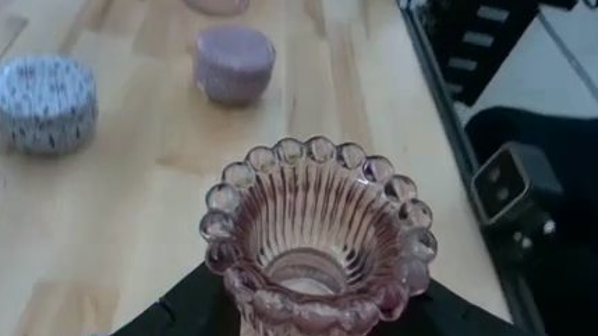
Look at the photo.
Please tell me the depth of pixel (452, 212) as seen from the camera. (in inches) 14.7 in
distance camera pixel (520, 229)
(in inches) 12.7 in
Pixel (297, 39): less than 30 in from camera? yes
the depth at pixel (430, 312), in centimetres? 7.3 cm
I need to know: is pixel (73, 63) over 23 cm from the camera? yes
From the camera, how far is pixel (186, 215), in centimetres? 29.2 cm
